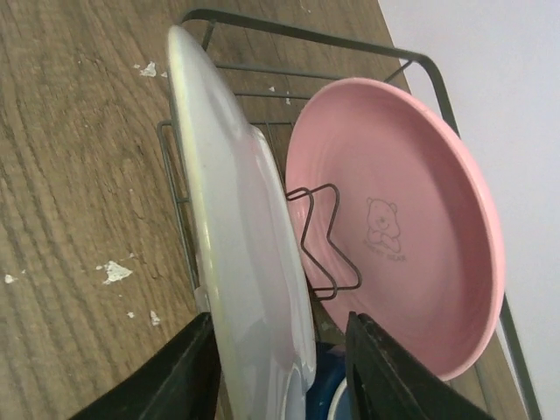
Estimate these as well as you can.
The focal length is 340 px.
camera to the woven-pattern plate @ (237, 237) distance pls
In inches, please. A rough figure will do. Spell it out.

Three inches.

How far back from the lens is pixel (542, 325) in inches? A rough figure will do. Spell it out.

Seventeen inches.

Estimate how far from the lens pixel (160, 20) is. In inches, please. A rough figure will do. Spell it out.

Twelve inches.

